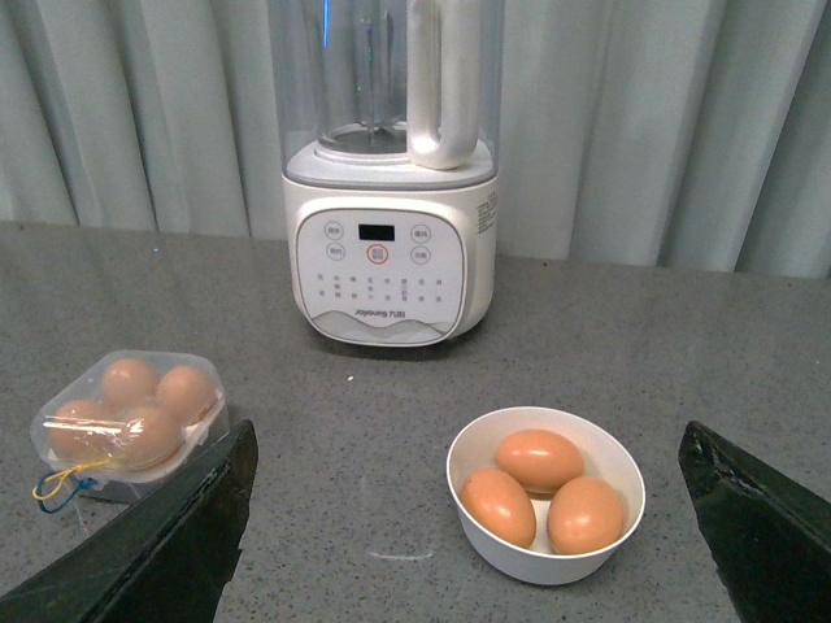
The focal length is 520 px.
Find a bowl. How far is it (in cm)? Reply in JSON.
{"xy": [535, 565], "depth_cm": 28.7}
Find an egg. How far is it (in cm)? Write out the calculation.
Location: (495, 499)
Opposite edges: (469, 477), (534, 533)
Size in pixels = √((534 − 469)² + (533 − 477)²) = 86 px
Actual size ≈ 5.1 cm
Depth = focal length × actual size / size in pixels = 520 × 5.1 / 86 = 30.8 cm
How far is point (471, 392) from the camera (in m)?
0.47
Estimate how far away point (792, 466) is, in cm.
39.0
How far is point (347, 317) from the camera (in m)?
0.48
